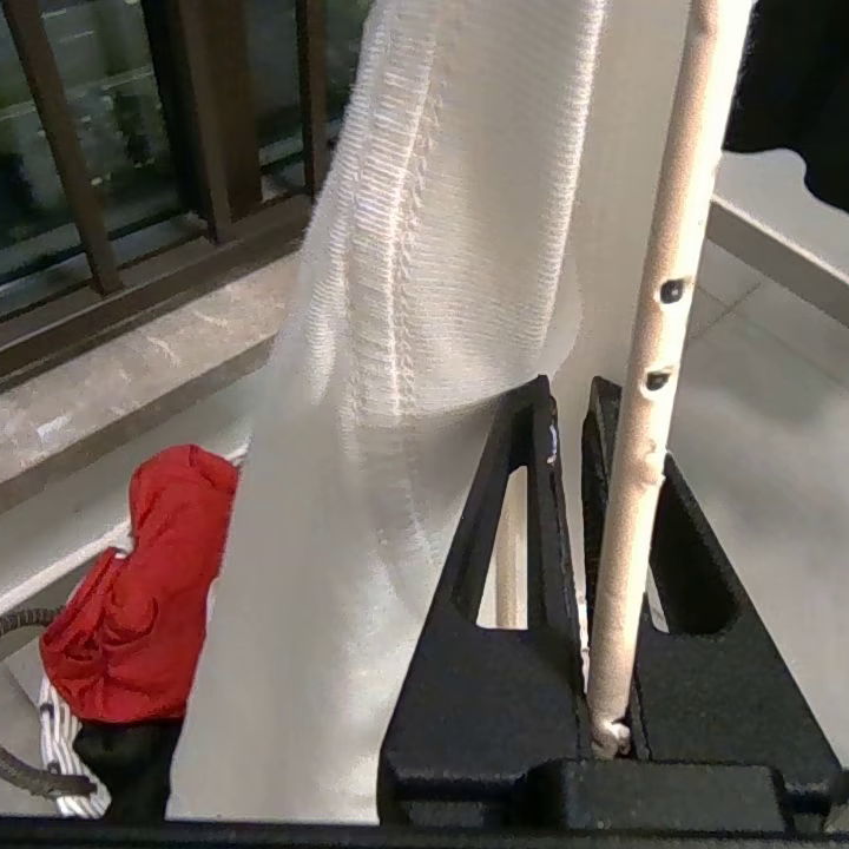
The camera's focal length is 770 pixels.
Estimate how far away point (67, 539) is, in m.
0.84
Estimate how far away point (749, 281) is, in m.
1.53
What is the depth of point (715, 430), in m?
1.27
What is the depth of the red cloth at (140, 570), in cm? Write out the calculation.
Real size ≈ 20.7 cm
Opposite edges: (100, 720), (174, 447)
Size in the image = √((174 - 100)² + (720 - 447)²) = 283 px
Depth = focal length · real size / size in the image = 770 · 20.7 / 283 = 56.3 cm
